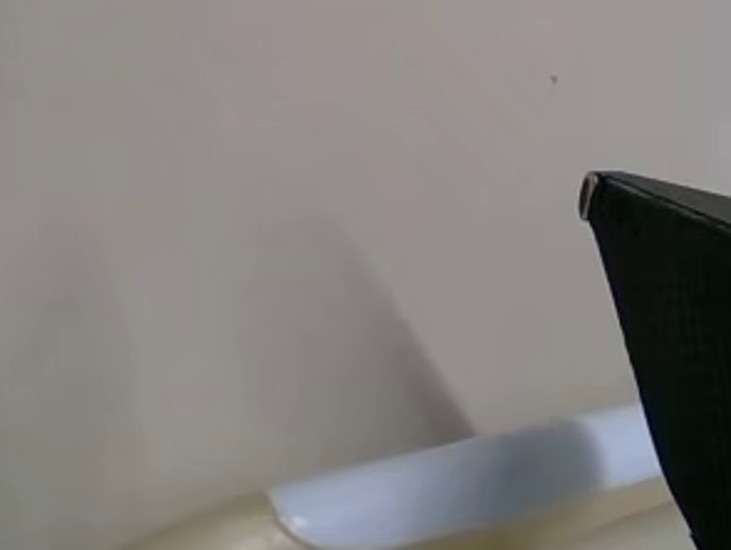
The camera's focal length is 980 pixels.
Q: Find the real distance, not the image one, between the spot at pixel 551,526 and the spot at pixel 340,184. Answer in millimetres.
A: 65 millimeters
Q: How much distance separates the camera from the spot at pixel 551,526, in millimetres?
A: 119 millimeters
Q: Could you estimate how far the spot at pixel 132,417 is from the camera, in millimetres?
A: 122 millimeters
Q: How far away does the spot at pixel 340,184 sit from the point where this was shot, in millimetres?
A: 160 millimeters
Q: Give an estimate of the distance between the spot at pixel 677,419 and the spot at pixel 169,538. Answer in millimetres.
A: 53 millimeters
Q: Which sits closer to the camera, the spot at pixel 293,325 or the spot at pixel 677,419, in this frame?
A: the spot at pixel 677,419
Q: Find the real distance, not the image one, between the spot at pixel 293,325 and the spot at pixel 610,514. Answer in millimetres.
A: 46 millimeters
